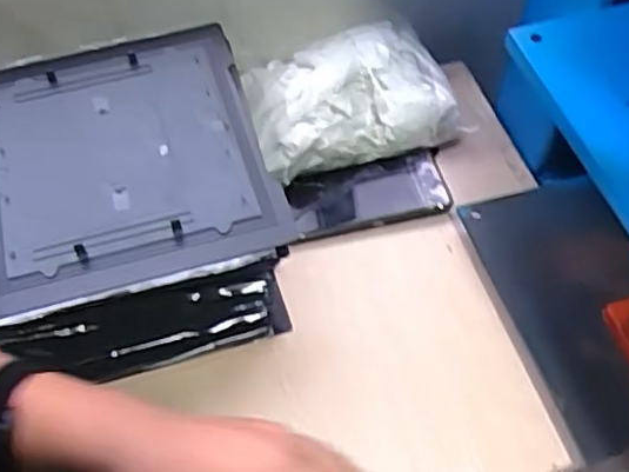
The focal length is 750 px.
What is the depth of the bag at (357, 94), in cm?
71.9
